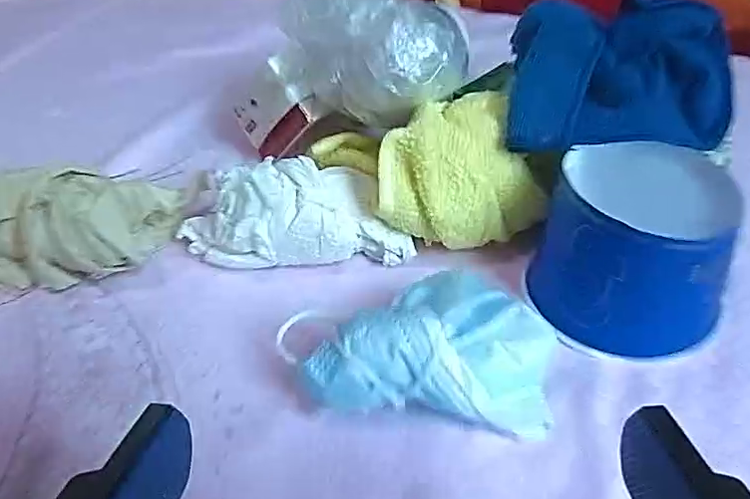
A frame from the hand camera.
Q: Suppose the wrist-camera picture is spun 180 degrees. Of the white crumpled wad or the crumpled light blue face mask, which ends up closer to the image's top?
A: The crumpled light blue face mask
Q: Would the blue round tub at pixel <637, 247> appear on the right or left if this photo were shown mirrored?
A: Left
